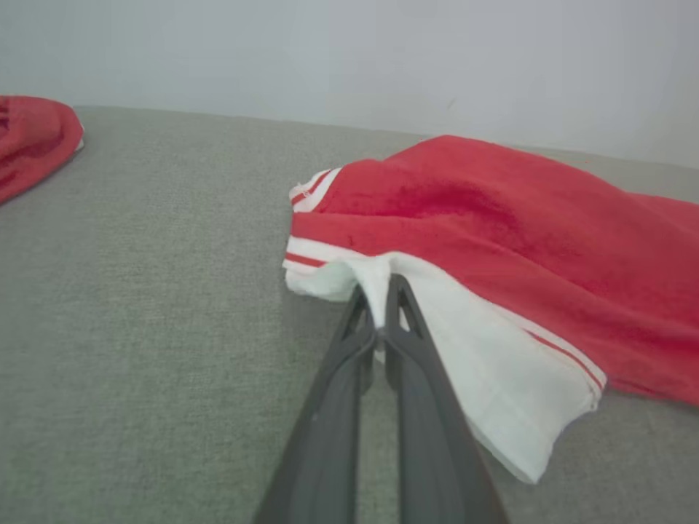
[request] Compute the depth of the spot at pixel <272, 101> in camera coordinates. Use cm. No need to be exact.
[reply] 51 cm
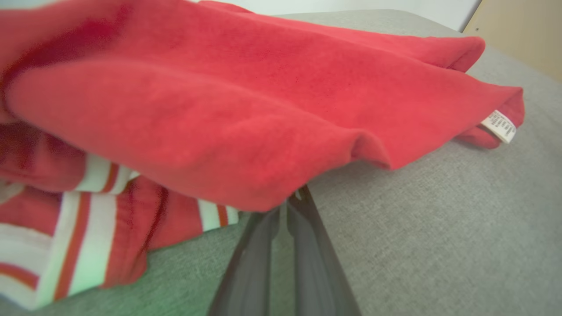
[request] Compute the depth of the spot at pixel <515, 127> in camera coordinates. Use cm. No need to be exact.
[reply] 15 cm
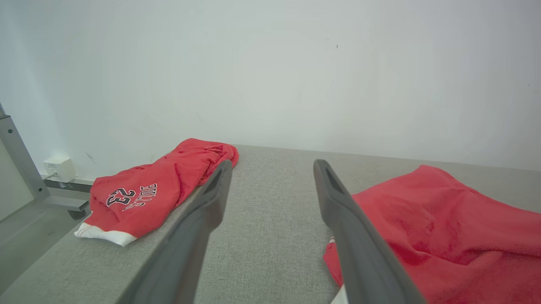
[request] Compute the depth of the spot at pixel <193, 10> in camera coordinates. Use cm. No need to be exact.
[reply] 54 cm
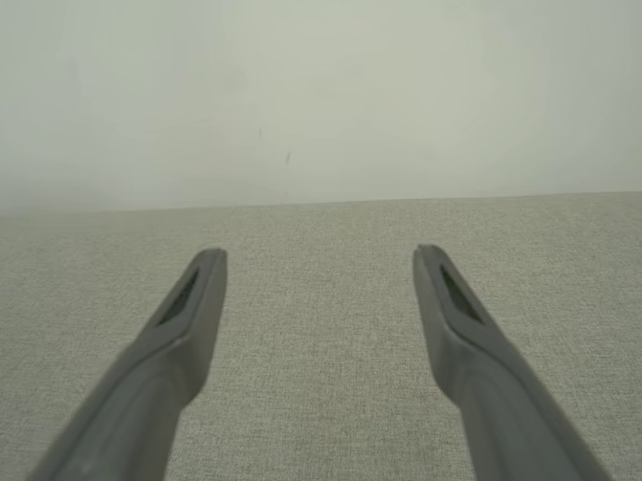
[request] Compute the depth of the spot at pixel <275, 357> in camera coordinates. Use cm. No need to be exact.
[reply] 29 cm
